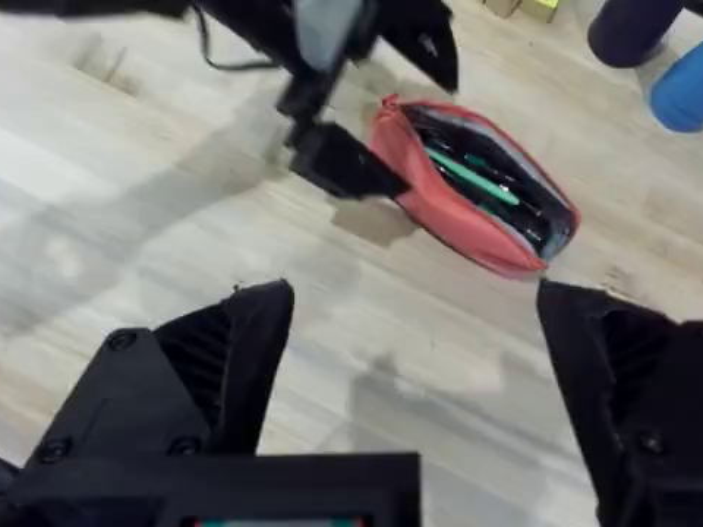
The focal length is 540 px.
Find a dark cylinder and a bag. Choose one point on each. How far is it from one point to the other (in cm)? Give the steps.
Dark cylinder: at (631, 22), depth ≈ 56.1 cm
Bag: at (485, 199), depth ≈ 53.8 cm
Gap in the image plane ≈ 24.5 cm
Depth gap = 56.1 − 53.8 = 2.3 cm
Straight-line distance = √(gap in the image plane² + depth gap²) = √(24.5² + 2.3²) = 24.6 cm
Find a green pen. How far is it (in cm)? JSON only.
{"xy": [450, 163], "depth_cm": 53.7}
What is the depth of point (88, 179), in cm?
54.7
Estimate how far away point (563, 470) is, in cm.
52.7
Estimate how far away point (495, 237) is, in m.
0.487
